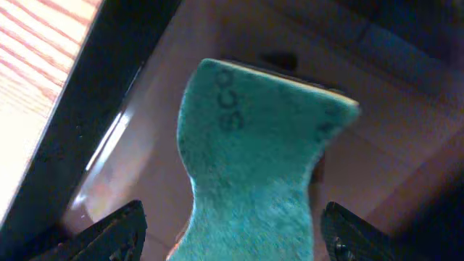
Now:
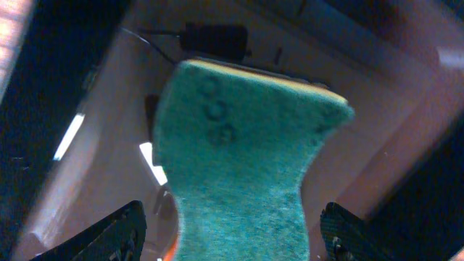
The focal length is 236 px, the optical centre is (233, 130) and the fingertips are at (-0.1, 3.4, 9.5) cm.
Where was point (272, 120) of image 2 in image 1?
[277, 113]
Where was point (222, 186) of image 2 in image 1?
[229, 170]
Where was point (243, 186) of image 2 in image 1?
[248, 173]
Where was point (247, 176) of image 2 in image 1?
[253, 164]
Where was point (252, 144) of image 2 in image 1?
[258, 134]
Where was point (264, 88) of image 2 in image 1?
[270, 82]
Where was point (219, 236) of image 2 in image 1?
[223, 220]
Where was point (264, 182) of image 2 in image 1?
[269, 173]
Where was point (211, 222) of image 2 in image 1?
[217, 203]
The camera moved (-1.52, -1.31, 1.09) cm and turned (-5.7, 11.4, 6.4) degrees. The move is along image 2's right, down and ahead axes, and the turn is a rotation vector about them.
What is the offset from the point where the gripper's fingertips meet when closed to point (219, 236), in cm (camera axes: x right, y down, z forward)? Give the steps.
In image 1: (223, 220)
Lens distortion: small
Corrected for the turn = (223, 220) rotated by (5.7, -11.4, -6.4) degrees = (185, 199)
Parallax in y = 199 - 236 = -37 px
Pixels from centre = 199 - 130 = 69 px
Depth = (focal length * move down - pixels from centre * move ahead) / parallax = (236 * (-1.31) - 69 * 1.09) / (-37) = (-309.16 - 75.21) / (-37) = -384.37 / (-37) = 10.4 cm
Right of the camera = (x - centre x) * depth / focal length = (219 - 233) * 10.4 / 236 = -0.6 cm
Down from the camera = (y - centre y) * depth / focal length = (236 - 130) * 10.4 / 236 = 4.7 cm
From the fingertips = (right, down, depth) - fingertips = (-0.6, 4.7, 10.4) - (-0.1, 3.4, 9.5) = (-0.5, 1.3, 0.9) cm
Between the fingers? maybe
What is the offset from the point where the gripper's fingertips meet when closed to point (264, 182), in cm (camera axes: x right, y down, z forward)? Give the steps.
In image 1: (269, 173)
Lens distortion: small
Corrected for the turn = (269, 173) rotated by (5.7, -11.4, -6.4) degrees = (225, 147)
Parallax in x = 225 - 264 = -39 px
Pixels from centre = 225 - 233 = -8 px
Depth = (focal length * move right - pixels from centre * move ahead) / parallax = (236 * (-1.52) - (-8) * 1.09) / (-39) = (-358.72 - (-8.72)) / (-39) = -350 / (-39) = 9.0 cm
Right of the camera = (x - centre x) * depth / focal length = (264 - 233) * 9.0 / 236 = 1.2 cm
Down from the camera = (y - centre y) * depth / focal length = (182 - 130) * 9.0 / 236 = 2.0 cm
From the fingertips = (right, down, depth) - fingertips = (1.2, 2.0, 9.0) - (-0.1, 3.4, 9.5) = (1.3, -1.4, -0.5) cm
Between the fingers? maybe
